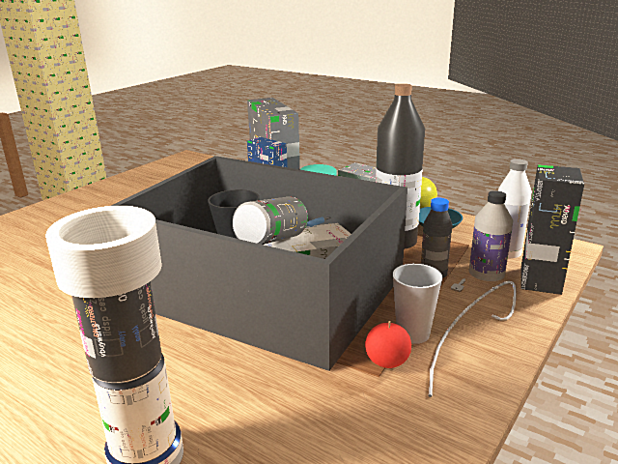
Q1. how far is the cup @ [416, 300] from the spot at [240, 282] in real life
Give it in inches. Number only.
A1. 9.9

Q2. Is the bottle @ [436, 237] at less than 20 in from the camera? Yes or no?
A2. no

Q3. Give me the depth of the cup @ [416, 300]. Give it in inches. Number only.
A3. 32.0

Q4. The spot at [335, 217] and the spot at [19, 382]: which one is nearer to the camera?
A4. spot at [19, 382]

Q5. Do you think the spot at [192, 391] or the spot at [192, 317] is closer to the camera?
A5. spot at [192, 391]

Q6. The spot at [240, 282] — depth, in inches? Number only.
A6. 32.2

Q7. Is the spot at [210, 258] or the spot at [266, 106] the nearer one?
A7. spot at [210, 258]

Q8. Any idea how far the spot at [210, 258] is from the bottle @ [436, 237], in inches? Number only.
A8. 15.7

